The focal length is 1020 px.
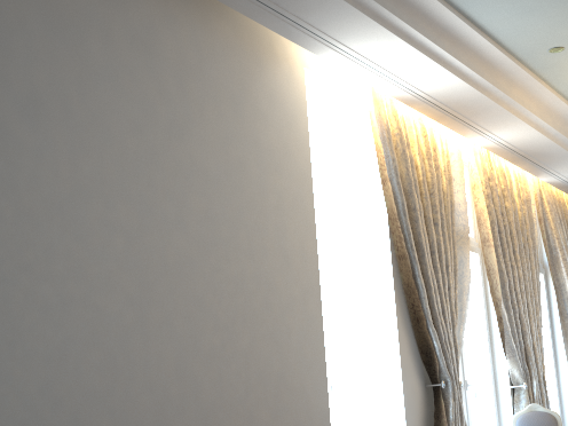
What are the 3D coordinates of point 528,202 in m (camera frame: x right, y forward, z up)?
(3.04, 12.73, 0.13)

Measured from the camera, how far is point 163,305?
6324 millimetres

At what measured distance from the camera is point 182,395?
6334 millimetres

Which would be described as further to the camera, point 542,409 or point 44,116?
point 542,409

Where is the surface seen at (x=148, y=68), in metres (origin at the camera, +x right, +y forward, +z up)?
(-0.88, 6.61, 0.94)

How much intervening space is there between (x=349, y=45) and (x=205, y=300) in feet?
8.38

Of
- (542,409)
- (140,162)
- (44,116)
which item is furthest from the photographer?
(542,409)

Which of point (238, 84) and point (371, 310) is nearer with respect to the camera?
point (238, 84)

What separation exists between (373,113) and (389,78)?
50 cm

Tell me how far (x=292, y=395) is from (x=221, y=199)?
1566 millimetres

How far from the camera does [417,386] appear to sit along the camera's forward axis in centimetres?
936

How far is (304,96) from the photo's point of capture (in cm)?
840

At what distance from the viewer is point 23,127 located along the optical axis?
5.53 meters

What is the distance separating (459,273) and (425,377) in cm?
140

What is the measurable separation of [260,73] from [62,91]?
2305 mm

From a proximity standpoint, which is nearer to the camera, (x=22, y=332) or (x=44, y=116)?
(x=22, y=332)

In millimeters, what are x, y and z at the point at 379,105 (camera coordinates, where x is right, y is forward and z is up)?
(885, 9485, 992)

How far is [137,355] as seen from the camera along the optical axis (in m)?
6.03

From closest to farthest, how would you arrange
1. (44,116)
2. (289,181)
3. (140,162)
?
(44,116) → (140,162) → (289,181)

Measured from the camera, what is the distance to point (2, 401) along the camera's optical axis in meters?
5.07

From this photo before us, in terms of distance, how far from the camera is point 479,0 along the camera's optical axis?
8056 millimetres

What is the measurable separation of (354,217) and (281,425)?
2854 mm

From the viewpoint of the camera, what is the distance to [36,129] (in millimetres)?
5616
